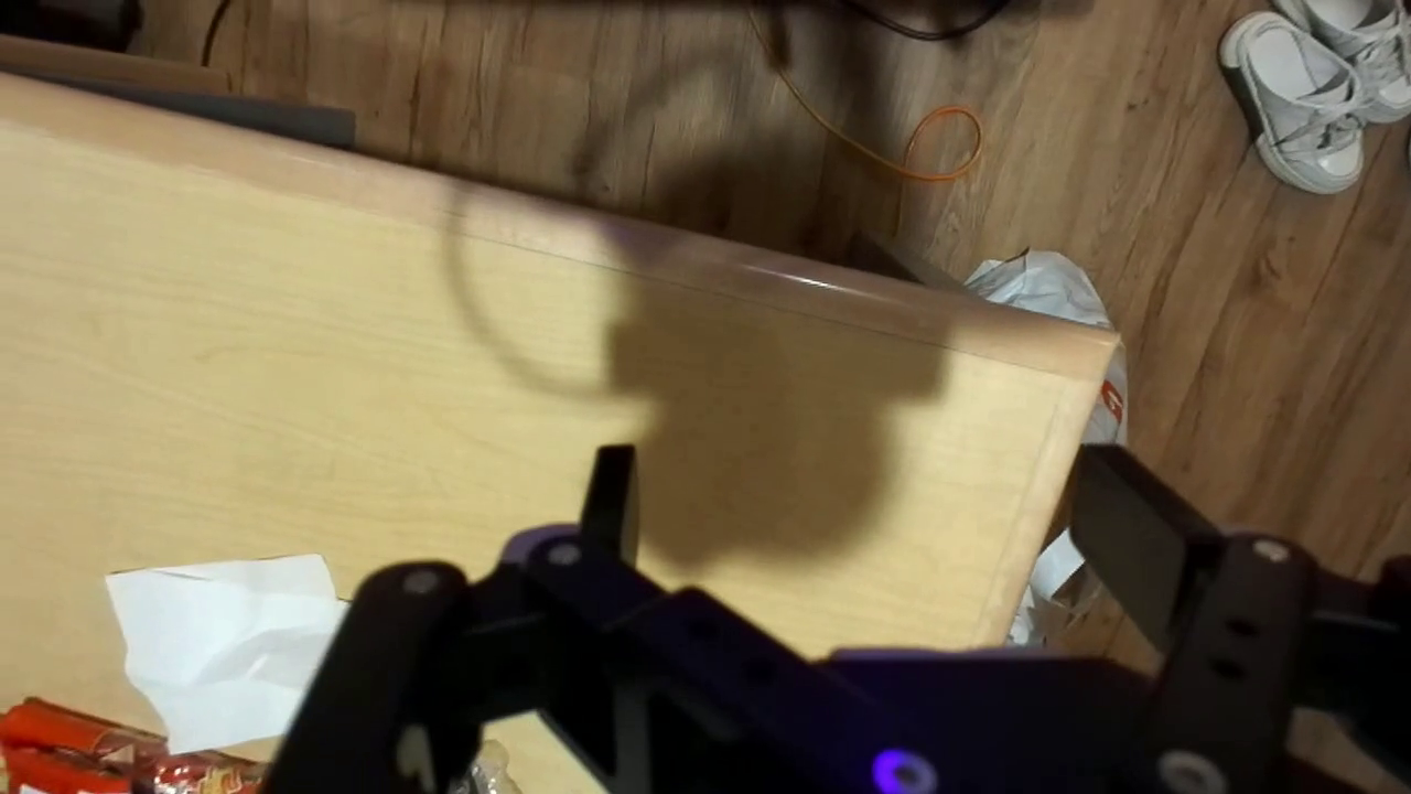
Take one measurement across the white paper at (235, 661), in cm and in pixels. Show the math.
True size ≈ 11.9 cm
Opposite edges: (221, 561), (247, 740)
Size in pixels = √((247 − 221)² + (740 − 561)²) = 181 px
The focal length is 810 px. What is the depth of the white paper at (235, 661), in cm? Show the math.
Distance from the camera = focal length × true size ÷ size in pixels = 810 × 11.9 ÷ 181 = 53.3 cm
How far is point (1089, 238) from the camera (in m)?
1.146
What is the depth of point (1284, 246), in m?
1.128
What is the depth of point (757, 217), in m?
1.176
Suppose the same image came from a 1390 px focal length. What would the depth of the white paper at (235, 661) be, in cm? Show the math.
Distance from the camera = focal length × true size ÷ size in pixels = 1390 × 11.9 ÷ 181 = 91.4 cm
